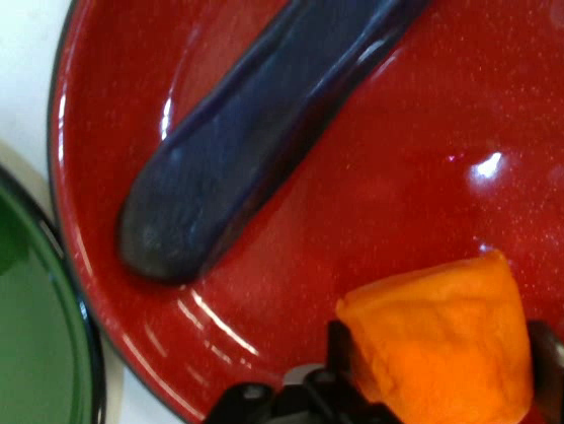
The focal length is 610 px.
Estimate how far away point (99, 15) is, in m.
0.216
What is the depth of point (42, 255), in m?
0.236
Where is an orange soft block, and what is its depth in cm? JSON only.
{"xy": [446, 355], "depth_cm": 16.3}
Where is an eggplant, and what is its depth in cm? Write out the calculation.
Location: (254, 133)
Endpoints: (219, 83), (305, 155)
Apparent size = √((305 − 219)² + (155 − 83)²) = 112 px
Real size ≈ 4.0 cm
Depth = focal length × real size / apparent size = 610 × 4.0 / 112 = 21.8 cm
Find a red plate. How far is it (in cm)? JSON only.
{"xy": [456, 122], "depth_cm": 23.5}
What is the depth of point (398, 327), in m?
0.167
